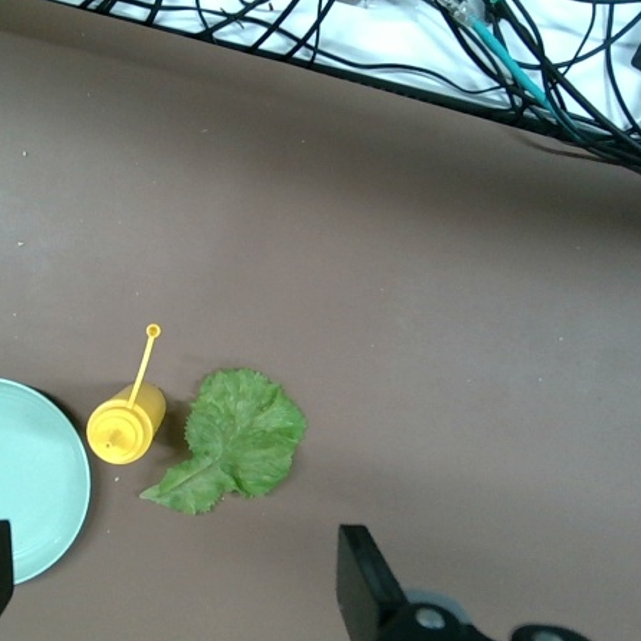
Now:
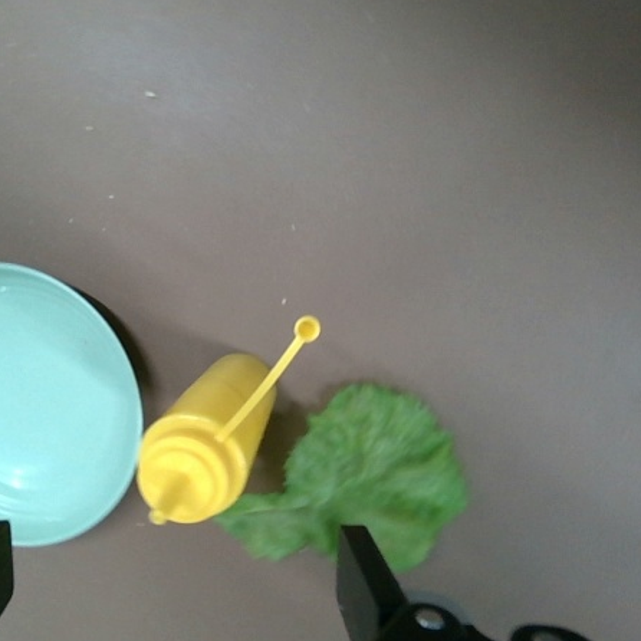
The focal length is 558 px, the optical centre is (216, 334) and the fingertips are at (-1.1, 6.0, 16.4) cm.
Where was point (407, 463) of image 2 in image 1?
[261, 410]
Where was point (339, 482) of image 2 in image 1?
[226, 439]
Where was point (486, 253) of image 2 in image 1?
[257, 270]
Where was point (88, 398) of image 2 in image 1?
[42, 455]
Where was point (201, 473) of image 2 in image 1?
[126, 425]
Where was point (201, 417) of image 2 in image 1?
[115, 401]
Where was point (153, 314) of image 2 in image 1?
[67, 379]
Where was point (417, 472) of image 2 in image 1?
[268, 413]
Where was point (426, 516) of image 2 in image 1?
[285, 439]
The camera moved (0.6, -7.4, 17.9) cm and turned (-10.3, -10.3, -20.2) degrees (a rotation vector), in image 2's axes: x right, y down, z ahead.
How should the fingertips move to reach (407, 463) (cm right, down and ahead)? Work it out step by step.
In image 1: (261, 410)
Lens distortion: small
With the camera's turn undone = (261, 410) rotated by (10.3, 10.3, 20.2) degrees = (349, 341)
Disparity in y = 341 - 463 = -122 px
Pixels from centre = 341 - 334 = 7 px
Depth = (focal length * move down - pixels from centre * move ahead) / disparity = (558 * (-7.4) - 7 * 17.9) / (-122) = (-4129.2 - 125.3) / (-122) = -4254.5 / (-122) = 34.9 cm
Right of the camera = (x - centre x) * depth / focal length = (407 - 216) * 34.9 / 558 = 11.9 cm
Down from the camera = (y - centre y) * depth / focal length = (463 - 334) * 34.9 / 558 = 8.1 cm
Offset = (right, down, depth) - fingertips = (11.9, 8.1, 34.9) - (-1.1, 6.0, 16.4) = (13.0, 2.1, 18.5) cm
Between the fingers? no
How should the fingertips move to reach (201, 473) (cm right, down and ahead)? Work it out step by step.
In image 1: (126, 425)
Lens distortion: small
With the camera's turn undone = (126, 425) rotated by (10.3, 10.3, 20.2) degrees = (218, 307)
Disparity in y = 307 - 473 = -166 px
Pixels from centre = 307 - 334 = -27 px
Depth = (focal length * move down - pixels from centre * move ahead) / disparity = (558 * (-7.4) - (-27) * 17.9) / (-166) = (-4129.2 - (-483.3)) / (-166) = -3645.9 / (-166) = 22.0 cm
Right of the camera = (x - centre x) * depth / focal length = (201 - 216) * 22.0 / 558 = -0.6 cm
Down from the camera = (y - centre y) * depth / focal length = (473 - 334) * 22.0 / 558 = 5.5 cm
Offset = (right, down, depth) - fingertips = (-0.6, 5.5, 22.0) - (-1.1, 6.0, 16.4) = (0.5, -0.5, 5.6) cm
Between the fingers? no
